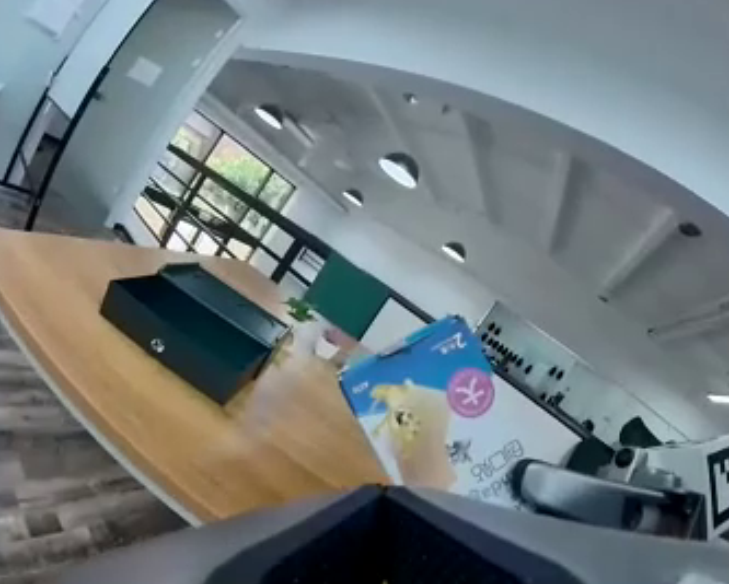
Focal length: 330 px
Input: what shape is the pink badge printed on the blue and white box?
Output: round
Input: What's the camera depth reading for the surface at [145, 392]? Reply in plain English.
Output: The depth is 347 mm.
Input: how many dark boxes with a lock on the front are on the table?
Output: one
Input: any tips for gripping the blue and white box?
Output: grip lightly, don't crush it
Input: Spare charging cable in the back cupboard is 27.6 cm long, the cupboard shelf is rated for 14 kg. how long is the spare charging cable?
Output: 27.6 cm
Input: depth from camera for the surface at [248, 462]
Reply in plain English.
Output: I'd estimate 353 mm.
